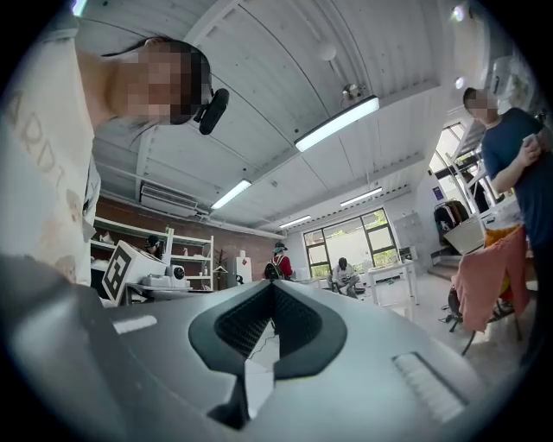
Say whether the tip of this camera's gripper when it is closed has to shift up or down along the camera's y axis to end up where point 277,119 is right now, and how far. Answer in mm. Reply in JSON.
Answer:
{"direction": "up", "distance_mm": 1376}

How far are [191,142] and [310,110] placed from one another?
1.77 metres

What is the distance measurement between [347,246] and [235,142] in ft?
16.71

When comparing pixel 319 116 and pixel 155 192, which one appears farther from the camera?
pixel 155 192

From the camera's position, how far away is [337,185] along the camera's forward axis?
317.2cm

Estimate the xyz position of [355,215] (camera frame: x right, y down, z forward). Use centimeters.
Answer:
(323.6, -6.4, 473.6)

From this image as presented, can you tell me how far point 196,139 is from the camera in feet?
5.26

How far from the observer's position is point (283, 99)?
1.28m

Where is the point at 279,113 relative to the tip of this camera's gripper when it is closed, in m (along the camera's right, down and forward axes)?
(0.072, -1.413, 1.344)

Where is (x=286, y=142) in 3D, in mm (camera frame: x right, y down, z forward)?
(188, -1181, 1910)

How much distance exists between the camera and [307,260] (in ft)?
18.02

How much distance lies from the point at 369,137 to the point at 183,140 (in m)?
3.07

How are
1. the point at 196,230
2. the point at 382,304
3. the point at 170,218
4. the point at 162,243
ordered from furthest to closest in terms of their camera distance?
the point at 196,230
the point at 170,218
the point at 162,243
the point at 382,304

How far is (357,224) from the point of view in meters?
4.64

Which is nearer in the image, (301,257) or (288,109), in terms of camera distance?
(288,109)

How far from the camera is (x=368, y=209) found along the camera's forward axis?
14.617 feet

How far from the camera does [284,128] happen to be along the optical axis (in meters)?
1.67

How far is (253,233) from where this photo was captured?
4952 millimetres

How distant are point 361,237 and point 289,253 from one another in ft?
10.41

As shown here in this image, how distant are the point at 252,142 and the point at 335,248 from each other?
4.90 m

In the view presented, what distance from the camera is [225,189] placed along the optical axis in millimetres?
2865

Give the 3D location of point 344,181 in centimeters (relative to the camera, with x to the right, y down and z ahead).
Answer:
(178.2, -90.4, 305.0)

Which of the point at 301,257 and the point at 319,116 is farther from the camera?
the point at 301,257

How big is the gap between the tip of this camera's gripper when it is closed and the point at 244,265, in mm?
3838

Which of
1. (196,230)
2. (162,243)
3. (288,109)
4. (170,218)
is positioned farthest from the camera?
(196,230)

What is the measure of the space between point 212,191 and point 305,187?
88.29 inches

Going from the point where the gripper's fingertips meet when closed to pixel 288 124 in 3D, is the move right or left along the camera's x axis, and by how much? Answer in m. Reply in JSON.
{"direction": "right", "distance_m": 0.199}
